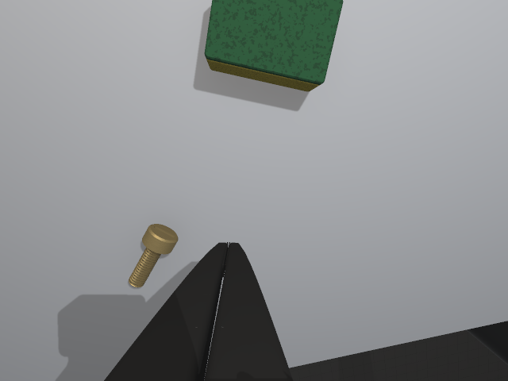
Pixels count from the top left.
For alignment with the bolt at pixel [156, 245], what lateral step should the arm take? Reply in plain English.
Approximately 7.0cm to the left.
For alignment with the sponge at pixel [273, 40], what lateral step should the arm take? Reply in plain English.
Approximately 3.3cm to the right.
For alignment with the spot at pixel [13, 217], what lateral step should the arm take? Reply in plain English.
Approximately 21.5cm to the left.
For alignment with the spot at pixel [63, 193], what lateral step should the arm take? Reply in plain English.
Approximately 16.4cm to the left.
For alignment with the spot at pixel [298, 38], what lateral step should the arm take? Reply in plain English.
Approximately 5.2cm to the right.
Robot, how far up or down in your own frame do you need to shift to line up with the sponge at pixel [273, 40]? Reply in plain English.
Looks like 14.7cm up.
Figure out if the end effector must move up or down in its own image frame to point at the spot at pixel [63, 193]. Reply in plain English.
Looks like up.
